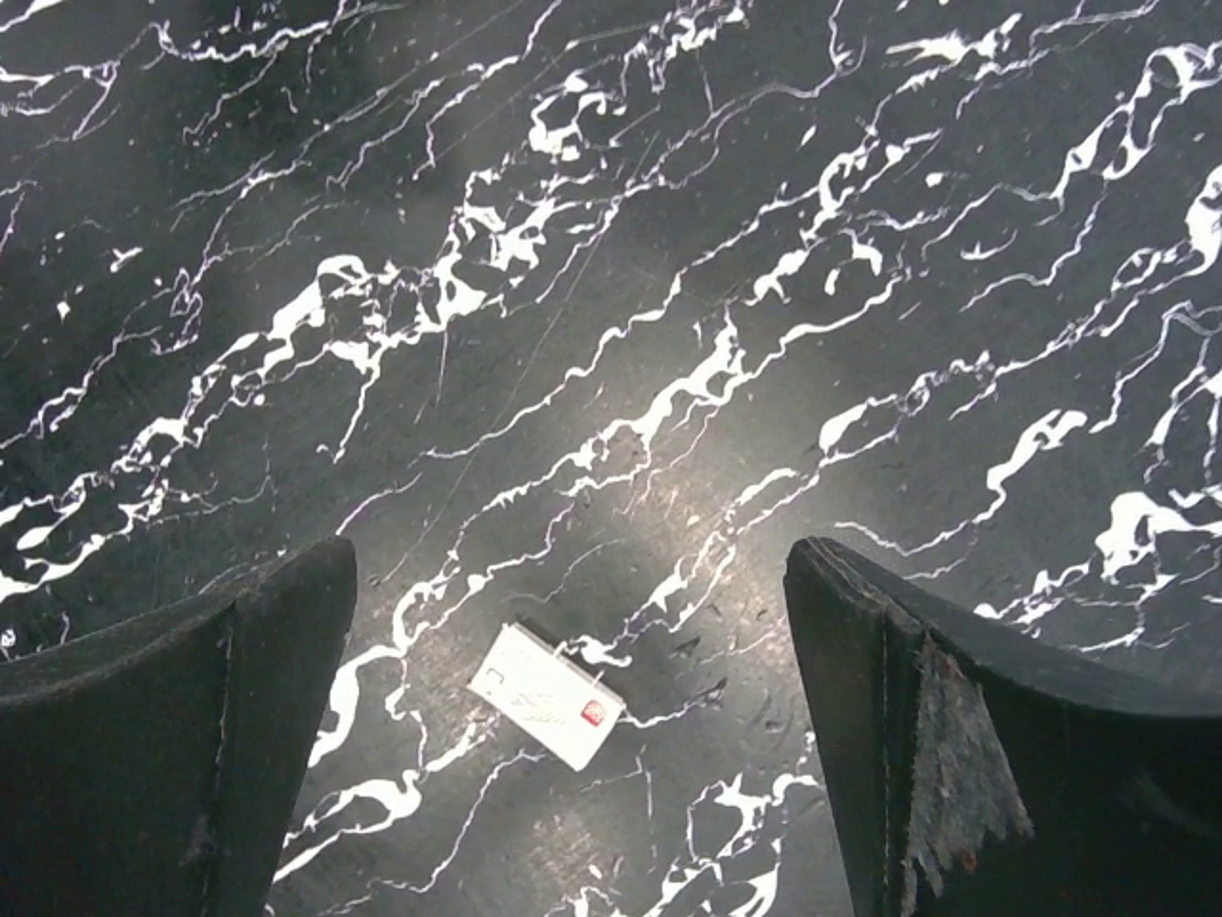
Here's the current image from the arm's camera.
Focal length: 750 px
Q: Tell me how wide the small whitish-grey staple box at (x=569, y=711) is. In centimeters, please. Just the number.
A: 3.1
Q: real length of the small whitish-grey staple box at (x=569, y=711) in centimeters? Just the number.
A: 5.5
